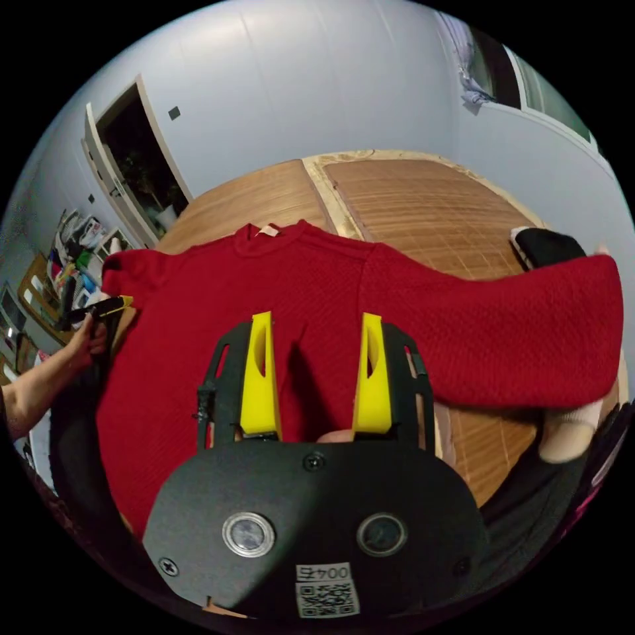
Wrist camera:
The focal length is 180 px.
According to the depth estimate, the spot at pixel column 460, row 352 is 152 mm from the camera.
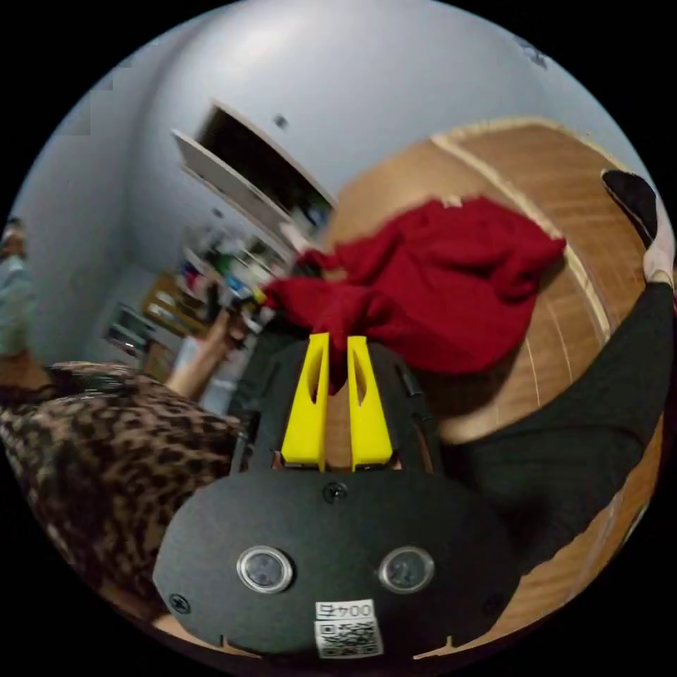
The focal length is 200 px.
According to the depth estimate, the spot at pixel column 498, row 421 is 219 mm from the camera.
